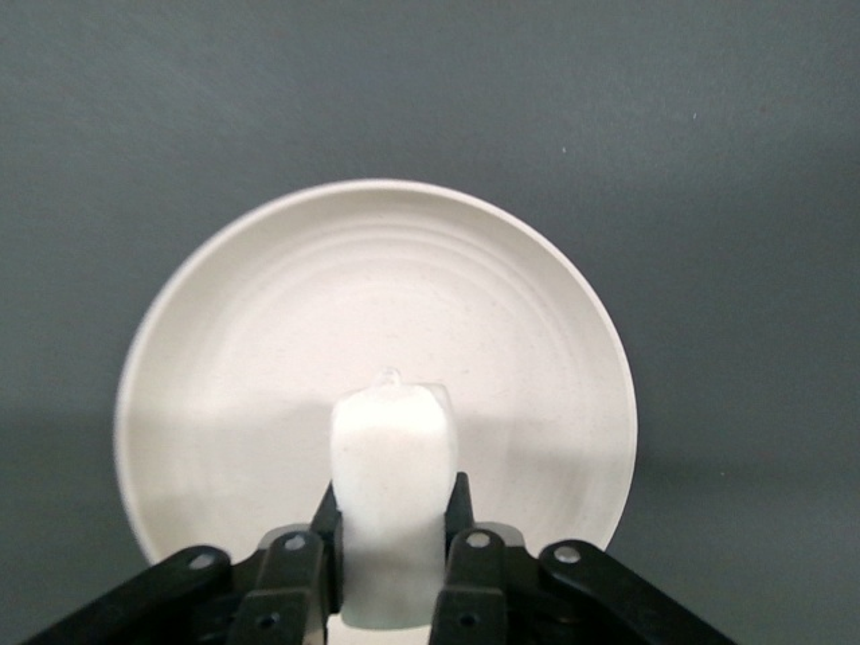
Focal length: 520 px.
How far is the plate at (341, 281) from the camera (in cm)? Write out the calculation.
True span ≈ 19.4 cm
Edges: (123, 376), (625, 360)
Span in the image = sqrt((625 - 123)^2 + (376 - 360)^2) = 502 px
Distance from the camera = focal length * true span / span in the image = 520 * 19.4 / 502 = 20.1 cm
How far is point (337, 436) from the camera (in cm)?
13.6
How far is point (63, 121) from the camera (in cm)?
20.6
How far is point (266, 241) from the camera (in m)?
0.200
